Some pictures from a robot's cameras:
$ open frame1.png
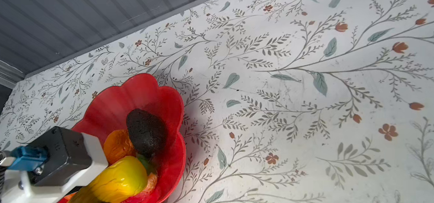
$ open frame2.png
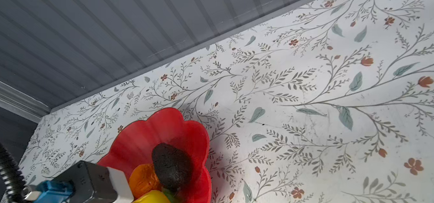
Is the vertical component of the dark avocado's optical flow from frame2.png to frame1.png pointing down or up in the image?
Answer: Up.
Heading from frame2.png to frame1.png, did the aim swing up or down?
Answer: Down.
